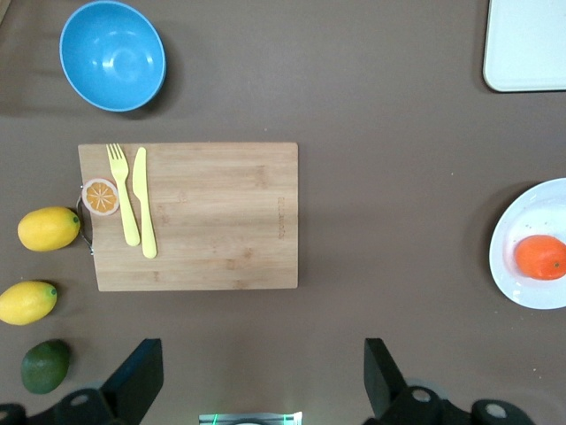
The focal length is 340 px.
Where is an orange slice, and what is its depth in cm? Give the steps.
Pixel: (99, 195)
Opposite edges: (81, 197), (118, 197)
Span in pixels = 118 - 81 = 37 px
Actual span ~ 5.6 cm
Distance = focal length * actual span / span in pixels = 340 * 5.6 / 37 = 51.5 cm
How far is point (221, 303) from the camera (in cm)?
58.7
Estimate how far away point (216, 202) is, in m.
0.534
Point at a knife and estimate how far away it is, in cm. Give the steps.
Pixel: (140, 170)
Opposite edges: (137, 152), (148, 257)
Span in pixels = sqrt((148 - 137)**2 + (257 - 152)**2) = 106 px
Actual span ~ 16.6 cm
Distance = focal length * actual span / span in pixels = 340 * 16.6 / 106 = 53.2 cm
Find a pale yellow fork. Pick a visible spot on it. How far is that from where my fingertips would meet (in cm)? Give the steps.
Where the fingertips would meet: at (264, 346), depth ~ 16.4 cm
Pale yellow fork: at (118, 164), depth ~ 51.0 cm
Ahead = object depth - fingertip depth = 51.0 - 16.4 = 34.6 cm
Right of the fingertips ~ -23.9 cm
Down from the fingertips ~ -14.0 cm
Straight-line distance = sqrt(ahead**2 + right**2 + down**2) = sqrt(34.6**2 + (-23.9)**2 + (-14.0)**2) = 44.3 cm
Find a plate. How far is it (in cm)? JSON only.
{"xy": [537, 212], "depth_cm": 56.7}
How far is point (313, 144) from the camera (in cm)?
53.3
